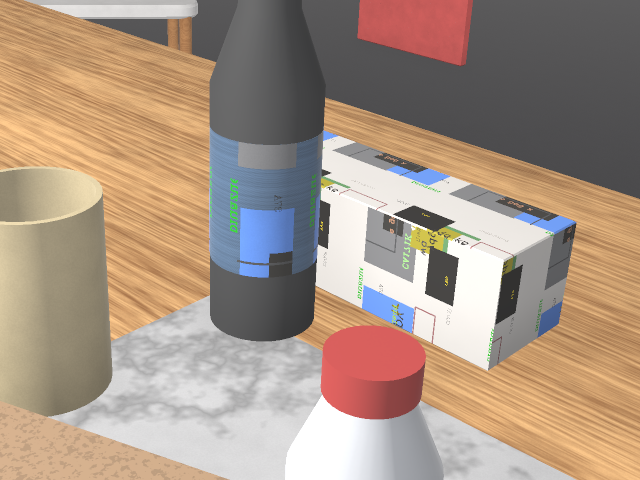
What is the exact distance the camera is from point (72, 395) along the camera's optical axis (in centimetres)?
47.1

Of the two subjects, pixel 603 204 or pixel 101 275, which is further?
pixel 603 204

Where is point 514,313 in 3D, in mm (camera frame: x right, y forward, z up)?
(104, 523, -39)

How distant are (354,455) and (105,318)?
23.0cm

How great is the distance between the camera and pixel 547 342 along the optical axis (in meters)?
0.55

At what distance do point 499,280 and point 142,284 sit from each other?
0.719 feet

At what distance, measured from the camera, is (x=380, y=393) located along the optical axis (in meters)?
0.27

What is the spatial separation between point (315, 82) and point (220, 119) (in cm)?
5.1

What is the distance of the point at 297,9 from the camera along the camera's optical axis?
0.48 meters

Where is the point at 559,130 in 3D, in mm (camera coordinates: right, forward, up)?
(712, 2914, 326)

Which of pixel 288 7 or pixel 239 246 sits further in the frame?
pixel 239 246

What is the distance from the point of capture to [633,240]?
681 mm

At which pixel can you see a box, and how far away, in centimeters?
[439,253], 52.2 centimeters

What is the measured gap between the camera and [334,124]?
34.29 inches

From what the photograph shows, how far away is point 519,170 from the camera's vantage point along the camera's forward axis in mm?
791

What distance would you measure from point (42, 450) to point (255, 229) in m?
0.16

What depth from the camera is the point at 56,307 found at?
44.7cm

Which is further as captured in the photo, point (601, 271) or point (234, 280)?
point (601, 271)
